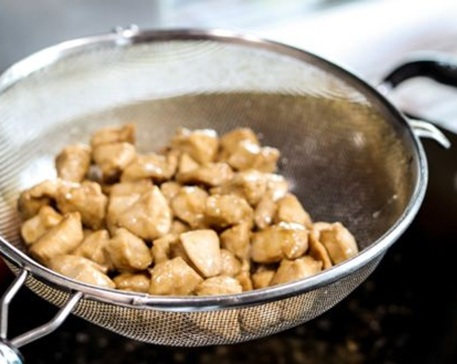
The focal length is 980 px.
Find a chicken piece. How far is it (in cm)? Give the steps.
Position in the image: (80, 270)
Opposite edges: (50, 259), (115, 284)
Span in the image = √((115 - 50)² + (284 - 259)²) = 70 px
Real span ≈ 3.1 cm
Depth = focal length · real span / span in the image = 980 · 3.1 / 70 = 43.4 cm
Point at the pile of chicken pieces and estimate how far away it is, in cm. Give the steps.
Position in the image: (176, 215)
Opposite edges: (18, 204), (352, 236)
Span in the image = √((352 - 18)² + (236 - 204)²) = 336 px
Real span ≈ 16.3 cm
Depth = focal length · real span / span in the image = 980 · 16.3 / 336 = 47.5 cm
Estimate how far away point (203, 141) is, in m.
0.526
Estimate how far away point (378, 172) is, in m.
0.525
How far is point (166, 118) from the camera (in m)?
0.578
